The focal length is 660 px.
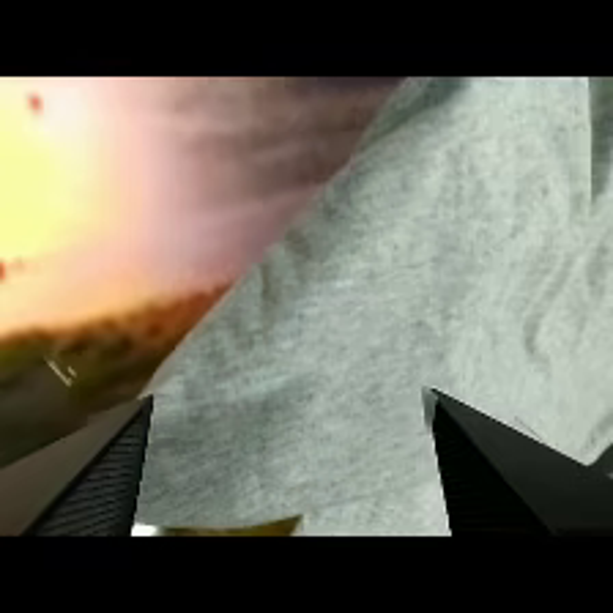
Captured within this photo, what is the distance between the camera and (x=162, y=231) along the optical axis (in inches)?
8.16

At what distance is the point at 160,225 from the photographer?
206mm

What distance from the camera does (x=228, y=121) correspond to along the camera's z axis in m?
0.21

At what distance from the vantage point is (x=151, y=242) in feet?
0.68
